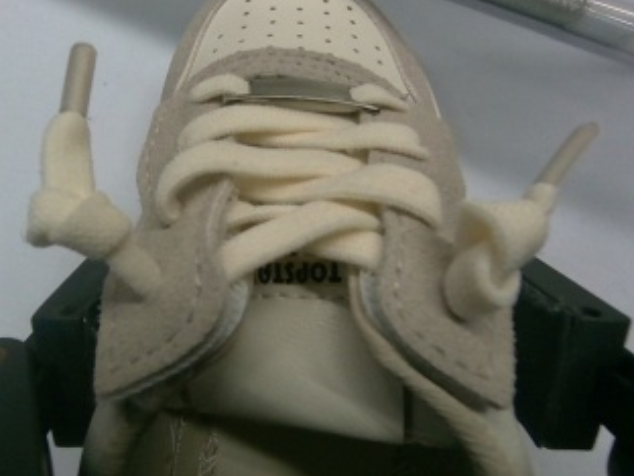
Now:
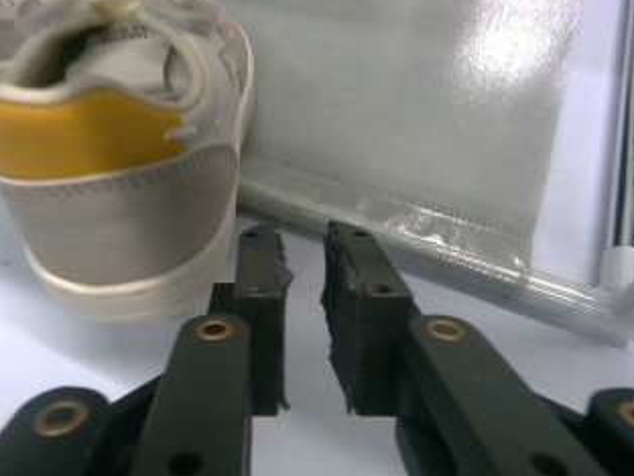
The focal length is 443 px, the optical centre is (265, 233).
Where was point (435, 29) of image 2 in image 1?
out of view
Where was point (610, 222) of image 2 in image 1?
out of view
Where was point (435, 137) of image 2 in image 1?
out of view
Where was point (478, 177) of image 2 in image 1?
out of view
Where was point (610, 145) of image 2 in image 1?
out of view
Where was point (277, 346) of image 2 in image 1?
on the gripper
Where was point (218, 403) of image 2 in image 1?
on the gripper
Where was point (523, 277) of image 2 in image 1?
[585, 1]
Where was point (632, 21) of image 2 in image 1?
out of view
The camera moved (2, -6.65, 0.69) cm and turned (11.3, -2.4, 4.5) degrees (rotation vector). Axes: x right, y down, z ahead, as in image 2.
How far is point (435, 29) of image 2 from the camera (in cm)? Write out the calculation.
In image 1: out of view, so can't triangulate
Estimated depth: about 21.4 cm
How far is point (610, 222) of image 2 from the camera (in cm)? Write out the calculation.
In image 1: out of view, so can't triangulate
Estimated depth: about 15.5 cm
